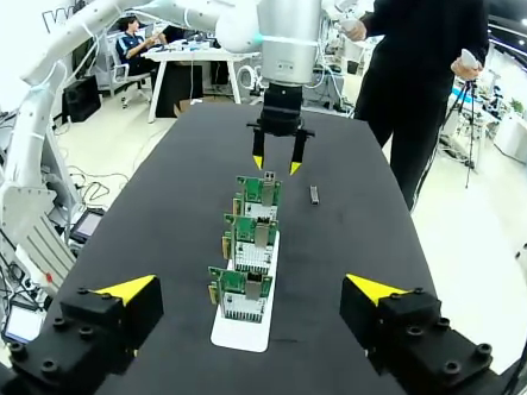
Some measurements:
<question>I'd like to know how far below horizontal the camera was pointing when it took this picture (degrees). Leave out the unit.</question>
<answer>43</answer>
